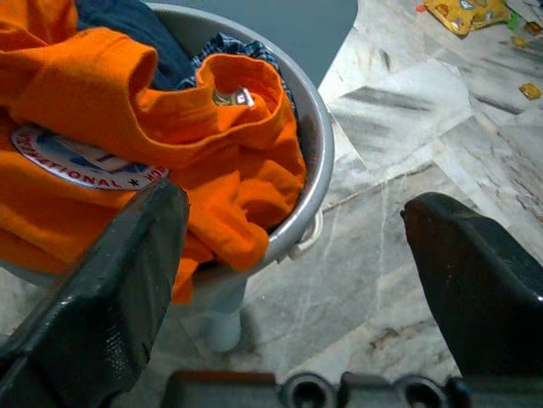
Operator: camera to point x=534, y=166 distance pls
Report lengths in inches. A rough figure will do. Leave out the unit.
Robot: 46
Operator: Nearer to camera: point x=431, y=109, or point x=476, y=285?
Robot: point x=476, y=285
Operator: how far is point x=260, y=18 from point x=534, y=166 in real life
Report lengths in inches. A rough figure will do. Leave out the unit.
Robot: 47
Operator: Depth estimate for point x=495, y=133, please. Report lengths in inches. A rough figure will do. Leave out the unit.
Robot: 48
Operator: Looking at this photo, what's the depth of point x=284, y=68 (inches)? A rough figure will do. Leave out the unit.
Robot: 14
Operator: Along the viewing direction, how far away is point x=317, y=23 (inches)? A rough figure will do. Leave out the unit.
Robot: 16
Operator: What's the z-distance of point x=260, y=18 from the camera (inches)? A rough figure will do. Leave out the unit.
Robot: 16
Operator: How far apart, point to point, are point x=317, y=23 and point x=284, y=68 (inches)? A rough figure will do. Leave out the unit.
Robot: 3
